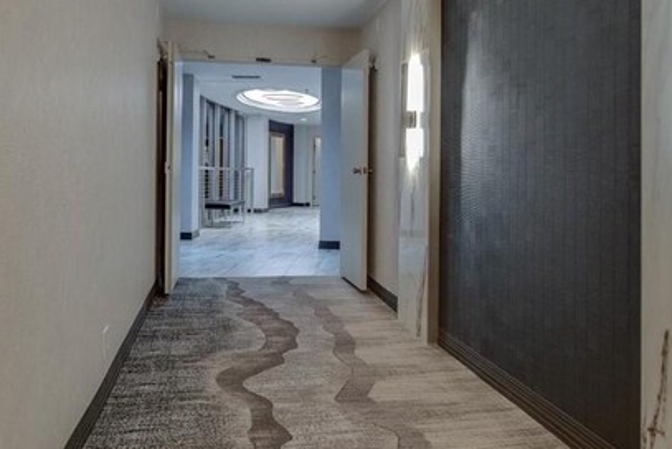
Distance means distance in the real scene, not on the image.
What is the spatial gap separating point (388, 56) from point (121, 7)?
2.54 metres

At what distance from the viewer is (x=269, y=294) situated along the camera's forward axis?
5319 millimetres

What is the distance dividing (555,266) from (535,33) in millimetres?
1052

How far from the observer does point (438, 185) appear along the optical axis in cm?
389

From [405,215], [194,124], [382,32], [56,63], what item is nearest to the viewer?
[56,63]

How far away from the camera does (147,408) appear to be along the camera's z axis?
276 cm

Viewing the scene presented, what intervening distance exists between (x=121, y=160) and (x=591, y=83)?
2.39 m

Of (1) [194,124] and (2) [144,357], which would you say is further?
(1) [194,124]

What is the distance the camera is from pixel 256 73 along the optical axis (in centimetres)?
896

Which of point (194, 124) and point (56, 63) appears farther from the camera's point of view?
point (194, 124)

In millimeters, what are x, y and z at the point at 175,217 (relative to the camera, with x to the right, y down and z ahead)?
(-1430, -73, 5261)

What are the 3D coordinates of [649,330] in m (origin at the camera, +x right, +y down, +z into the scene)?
(0.98, 0.33, 1.92)

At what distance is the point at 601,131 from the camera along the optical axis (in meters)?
2.23

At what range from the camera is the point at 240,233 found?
10391 millimetres

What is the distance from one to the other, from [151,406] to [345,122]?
388 cm

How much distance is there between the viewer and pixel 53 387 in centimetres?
196

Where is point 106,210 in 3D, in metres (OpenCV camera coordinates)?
(-1.10, -0.07, 2.83)

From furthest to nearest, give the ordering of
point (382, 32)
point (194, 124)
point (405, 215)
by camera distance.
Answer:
1. point (194, 124)
2. point (382, 32)
3. point (405, 215)

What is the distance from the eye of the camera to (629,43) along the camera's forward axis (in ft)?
6.74

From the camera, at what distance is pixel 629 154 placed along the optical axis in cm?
208

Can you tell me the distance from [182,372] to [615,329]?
2.17 metres

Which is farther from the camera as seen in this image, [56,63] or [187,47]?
[187,47]

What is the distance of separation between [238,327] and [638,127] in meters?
2.96
